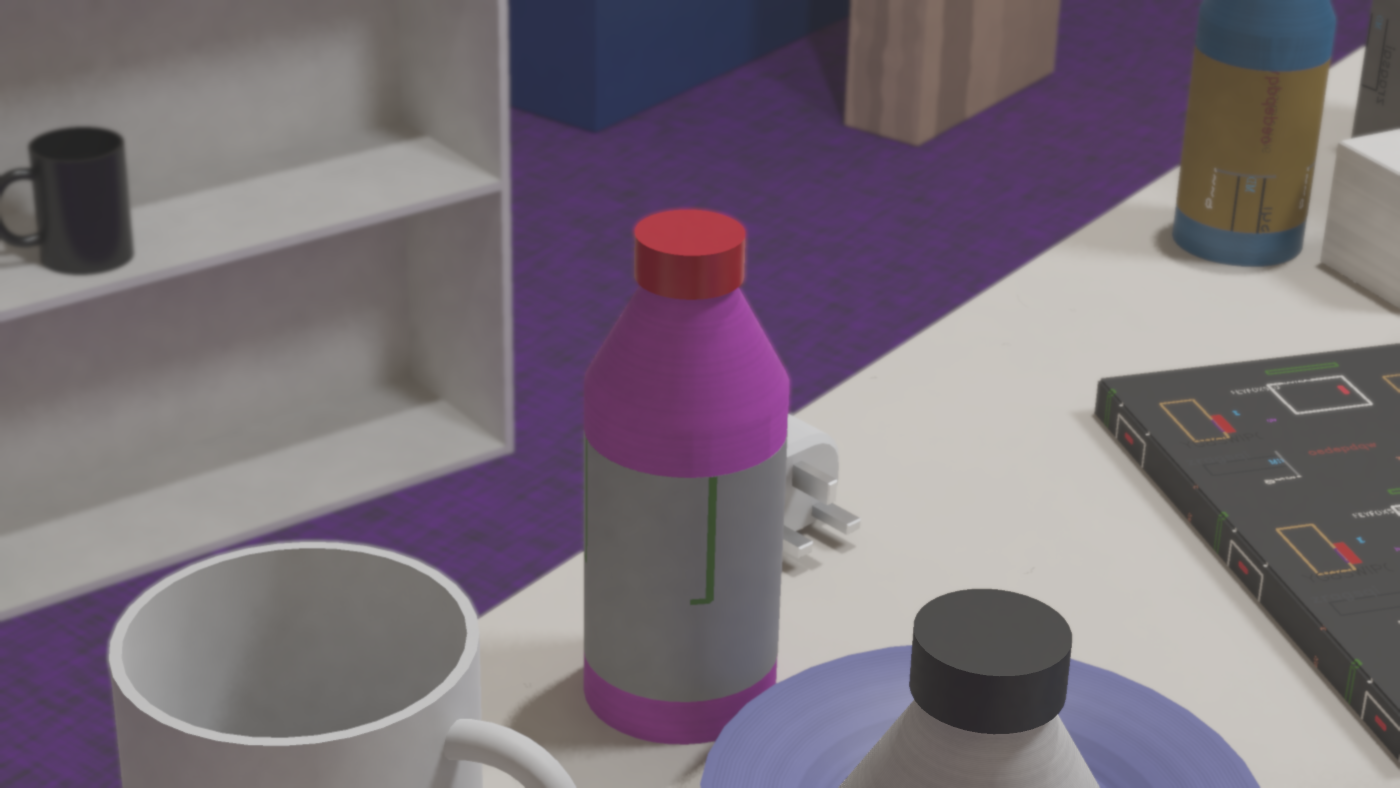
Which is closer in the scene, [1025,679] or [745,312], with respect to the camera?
[1025,679]

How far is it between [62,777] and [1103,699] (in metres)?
1.225

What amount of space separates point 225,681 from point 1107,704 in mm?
249

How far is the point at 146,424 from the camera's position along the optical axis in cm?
217.3

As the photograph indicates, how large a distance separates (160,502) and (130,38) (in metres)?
0.389

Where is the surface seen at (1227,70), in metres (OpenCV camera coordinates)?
(0.206, -0.126, 0.986)

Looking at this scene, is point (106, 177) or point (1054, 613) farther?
point (106, 177)

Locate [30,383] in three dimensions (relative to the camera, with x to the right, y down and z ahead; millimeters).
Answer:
(-554, -9, 2088)

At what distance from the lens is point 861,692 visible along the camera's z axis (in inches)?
28.62

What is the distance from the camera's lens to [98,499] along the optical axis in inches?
83.44

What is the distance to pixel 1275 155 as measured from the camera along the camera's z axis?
996 mm

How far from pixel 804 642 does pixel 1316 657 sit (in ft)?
0.509

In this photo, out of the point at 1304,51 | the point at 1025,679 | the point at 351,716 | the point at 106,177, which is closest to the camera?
the point at 1025,679

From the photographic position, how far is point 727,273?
2.204 ft

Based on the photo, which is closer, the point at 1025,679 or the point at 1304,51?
the point at 1025,679

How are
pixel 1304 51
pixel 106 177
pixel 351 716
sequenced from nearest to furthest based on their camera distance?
pixel 351 716 → pixel 1304 51 → pixel 106 177

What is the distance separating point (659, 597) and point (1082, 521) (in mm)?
196

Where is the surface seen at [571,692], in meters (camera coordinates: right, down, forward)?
(-0.038, 0.088, 0.744)

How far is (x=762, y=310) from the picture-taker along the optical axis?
8.150 feet

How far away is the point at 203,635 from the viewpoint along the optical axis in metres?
0.656

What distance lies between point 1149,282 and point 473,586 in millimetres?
1104

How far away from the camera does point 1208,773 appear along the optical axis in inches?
27.35

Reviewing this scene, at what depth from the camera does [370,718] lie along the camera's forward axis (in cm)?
68.1
